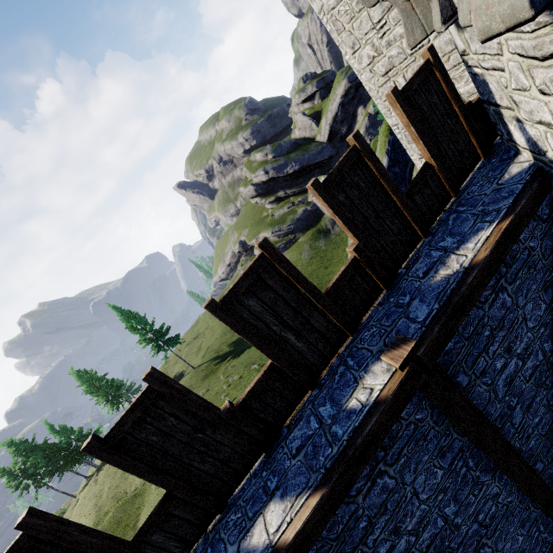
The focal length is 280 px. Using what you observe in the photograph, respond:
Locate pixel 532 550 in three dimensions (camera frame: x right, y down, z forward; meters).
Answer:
(4.76, 5.10, 5.14)

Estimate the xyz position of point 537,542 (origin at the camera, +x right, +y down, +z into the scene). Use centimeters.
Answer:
(486, 496, 516)

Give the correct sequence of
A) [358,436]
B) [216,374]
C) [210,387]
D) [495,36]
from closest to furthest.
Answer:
[495,36], [358,436], [210,387], [216,374]

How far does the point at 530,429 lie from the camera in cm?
462

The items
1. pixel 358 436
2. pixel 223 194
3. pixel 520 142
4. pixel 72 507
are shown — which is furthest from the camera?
pixel 223 194

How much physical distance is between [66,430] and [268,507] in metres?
53.1

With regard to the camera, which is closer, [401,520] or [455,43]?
[401,520]

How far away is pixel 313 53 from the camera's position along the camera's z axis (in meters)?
72.8

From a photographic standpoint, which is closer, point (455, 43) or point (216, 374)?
point (455, 43)

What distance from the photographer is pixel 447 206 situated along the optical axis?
4.68m

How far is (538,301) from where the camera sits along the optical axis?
428 centimetres

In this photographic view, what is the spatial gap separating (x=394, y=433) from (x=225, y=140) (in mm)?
79696

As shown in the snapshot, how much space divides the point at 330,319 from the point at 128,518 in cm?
3201

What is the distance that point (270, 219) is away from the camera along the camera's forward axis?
2066 inches

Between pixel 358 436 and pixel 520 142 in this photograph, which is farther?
pixel 520 142

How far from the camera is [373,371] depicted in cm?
353

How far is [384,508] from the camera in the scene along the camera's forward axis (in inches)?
140

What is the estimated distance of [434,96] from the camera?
4324 millimetres

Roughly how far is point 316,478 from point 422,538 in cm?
229

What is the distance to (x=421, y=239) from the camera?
4566mm

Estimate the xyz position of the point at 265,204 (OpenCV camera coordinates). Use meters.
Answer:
(-2.14, -14.26, 54.66)

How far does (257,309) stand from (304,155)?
48.5 m

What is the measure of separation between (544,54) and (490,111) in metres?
2.38
